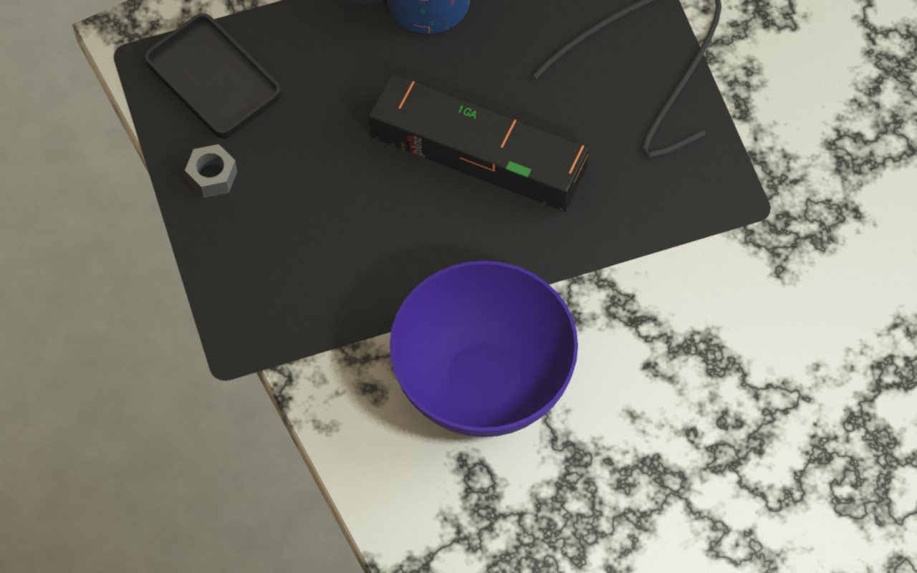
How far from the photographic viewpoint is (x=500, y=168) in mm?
2020

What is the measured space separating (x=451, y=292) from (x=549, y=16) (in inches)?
12.34

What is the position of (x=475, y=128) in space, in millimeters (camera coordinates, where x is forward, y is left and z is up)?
(2034, -15, 137)

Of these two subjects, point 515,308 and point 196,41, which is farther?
point 196,41

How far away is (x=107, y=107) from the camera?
3110mm

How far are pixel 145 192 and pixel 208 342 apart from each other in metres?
1.10

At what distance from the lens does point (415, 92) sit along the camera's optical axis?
6.728 ft

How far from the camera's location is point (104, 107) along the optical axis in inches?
122.46

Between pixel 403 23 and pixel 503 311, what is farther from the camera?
pixel 403 23

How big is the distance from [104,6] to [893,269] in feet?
4.91

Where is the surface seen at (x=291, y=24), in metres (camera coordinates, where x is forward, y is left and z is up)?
(2.128, 0.151, 0.237)

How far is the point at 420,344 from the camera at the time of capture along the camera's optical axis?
195.8 cm

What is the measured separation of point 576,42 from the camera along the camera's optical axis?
2.11 meters

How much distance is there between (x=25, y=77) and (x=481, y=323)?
4.383 ft

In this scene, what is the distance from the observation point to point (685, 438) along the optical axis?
1.94 meters

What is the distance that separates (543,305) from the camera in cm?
195.1
